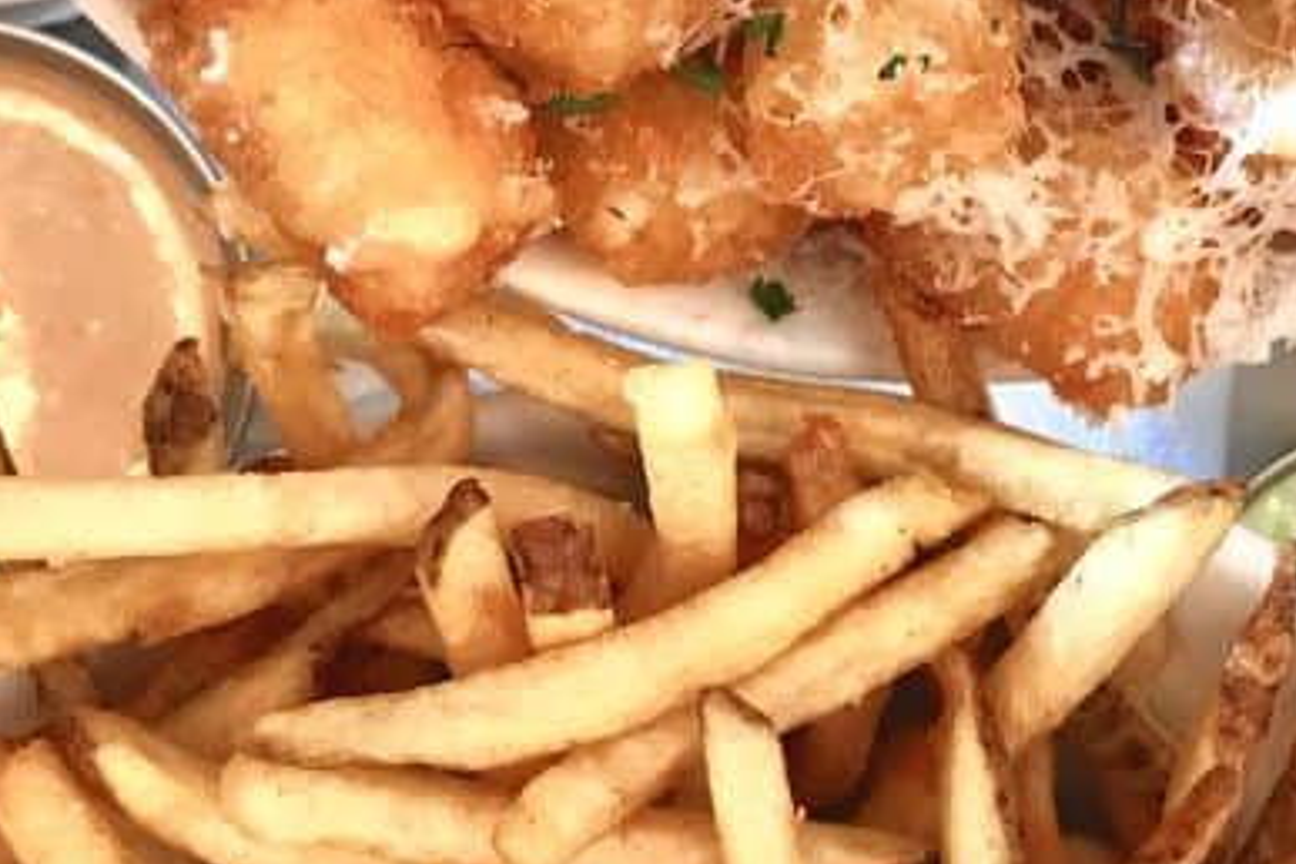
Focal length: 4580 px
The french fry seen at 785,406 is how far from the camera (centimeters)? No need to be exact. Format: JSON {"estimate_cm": 44}
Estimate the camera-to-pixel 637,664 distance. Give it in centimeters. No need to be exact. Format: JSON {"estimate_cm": 42}
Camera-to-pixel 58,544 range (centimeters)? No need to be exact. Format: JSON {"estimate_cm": 43}
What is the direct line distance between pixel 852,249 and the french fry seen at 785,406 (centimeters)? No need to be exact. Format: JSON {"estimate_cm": 3}
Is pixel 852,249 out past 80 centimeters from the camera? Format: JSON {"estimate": false}
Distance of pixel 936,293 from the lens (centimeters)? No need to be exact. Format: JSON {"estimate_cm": 45}
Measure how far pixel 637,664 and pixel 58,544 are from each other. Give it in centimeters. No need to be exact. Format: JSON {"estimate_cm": 6}
